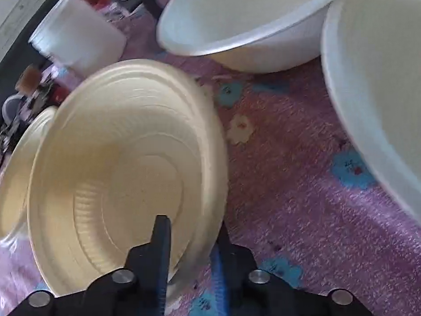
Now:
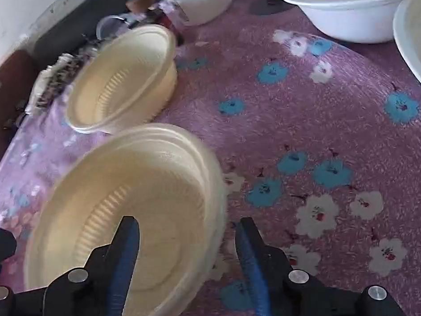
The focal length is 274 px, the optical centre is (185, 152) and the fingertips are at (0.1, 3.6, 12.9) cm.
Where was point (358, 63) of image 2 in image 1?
[284, 112]
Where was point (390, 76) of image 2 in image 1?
[330, 123]
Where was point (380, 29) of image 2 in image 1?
[304, 50]
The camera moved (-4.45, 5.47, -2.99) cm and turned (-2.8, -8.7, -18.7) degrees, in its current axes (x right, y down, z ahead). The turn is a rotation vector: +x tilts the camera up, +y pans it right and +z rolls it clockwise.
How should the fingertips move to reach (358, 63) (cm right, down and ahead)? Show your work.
Same point in image 1: (284, 112)
Lens distortion: too large to triangulate
Depth ≈ 15.4 cm
Right of the camera ≈ 12.0 cm
Down from the camera ≈ -6.1 cm
From the fingertips = (right, down, depth) - fingertips = (12.0, -6.1, 15.4) - (0.1, 3.6, 12.9) = (11.9, -9.7, 2.5) cm
Between the fingers? no
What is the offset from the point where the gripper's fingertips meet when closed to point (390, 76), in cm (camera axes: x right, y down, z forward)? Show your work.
Same point in image 1: (330, 123)
Lens distortion: too large to triangulate
Depth ≈ 13.3 cm
Right of the camera ≈ 13.0 cm
Down from the camera ≈ -4.8 cm
From the fingertips = (right, down, depth) - fingertips = (13.0, -4.8, 13.3) - (0.1, 3.6, 12.9) = (12.9, -8.4, 0.4) cm
Between the fingers? no
